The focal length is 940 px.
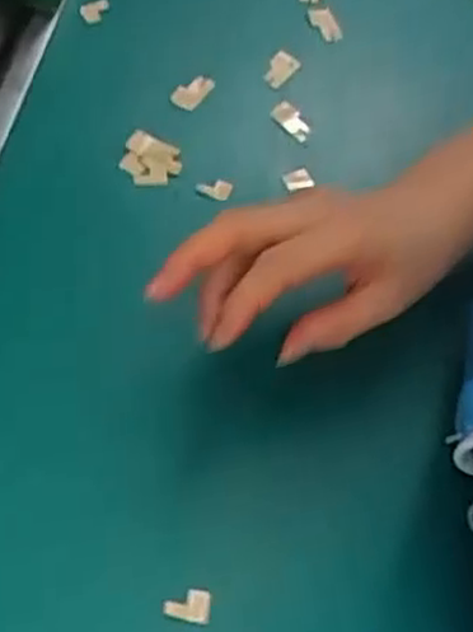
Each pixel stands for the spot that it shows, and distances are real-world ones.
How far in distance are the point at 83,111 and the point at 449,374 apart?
0.824 feet

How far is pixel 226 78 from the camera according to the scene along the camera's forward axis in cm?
55.8

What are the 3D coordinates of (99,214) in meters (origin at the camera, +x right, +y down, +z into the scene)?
(-0.073, -0.054, 0.501)

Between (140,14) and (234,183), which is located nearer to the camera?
(234,183)

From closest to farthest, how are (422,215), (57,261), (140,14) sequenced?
(422,215)
(57,261)
(140,14)

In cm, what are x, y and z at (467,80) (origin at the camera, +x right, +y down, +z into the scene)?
(14.5, -14.7, 59.1)

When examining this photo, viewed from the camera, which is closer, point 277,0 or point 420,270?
point 420,270

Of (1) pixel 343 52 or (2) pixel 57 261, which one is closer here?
(2) pixel 57 261

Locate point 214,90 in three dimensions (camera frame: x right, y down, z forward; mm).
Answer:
(-13, -132, 553)

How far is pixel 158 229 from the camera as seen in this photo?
50.6cm

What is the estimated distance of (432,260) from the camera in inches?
16.64

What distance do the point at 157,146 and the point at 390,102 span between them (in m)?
0.150

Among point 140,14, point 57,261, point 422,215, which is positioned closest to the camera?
point 422,215

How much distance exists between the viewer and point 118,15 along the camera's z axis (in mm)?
575

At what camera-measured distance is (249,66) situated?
562mm

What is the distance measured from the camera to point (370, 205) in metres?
0.420

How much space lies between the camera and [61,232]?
1.613ft

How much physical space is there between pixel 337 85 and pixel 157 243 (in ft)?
0.511

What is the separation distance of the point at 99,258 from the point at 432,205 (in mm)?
175

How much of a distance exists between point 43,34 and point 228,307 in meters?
0.259

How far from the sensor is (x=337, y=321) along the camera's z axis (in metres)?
0.414

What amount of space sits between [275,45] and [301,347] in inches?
9.58

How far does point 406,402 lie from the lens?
0.474m
